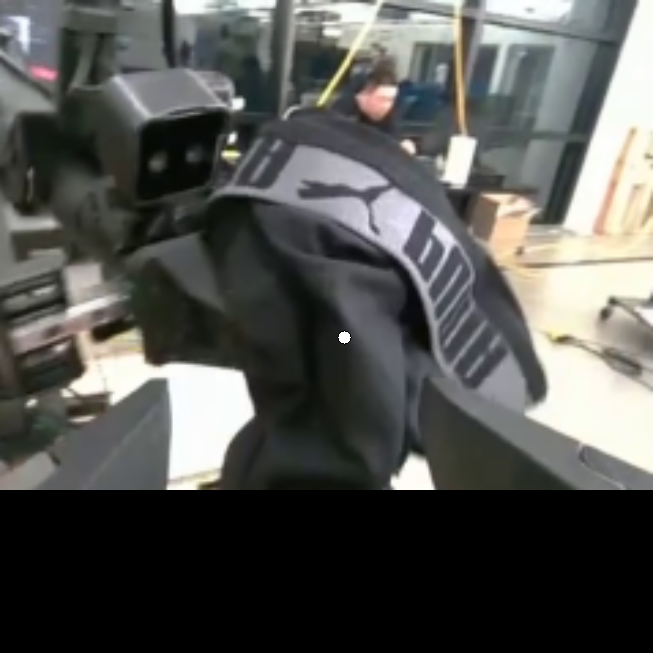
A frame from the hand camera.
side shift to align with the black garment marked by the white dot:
Right 0.7 inches
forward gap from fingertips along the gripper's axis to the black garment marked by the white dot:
2.5 inches
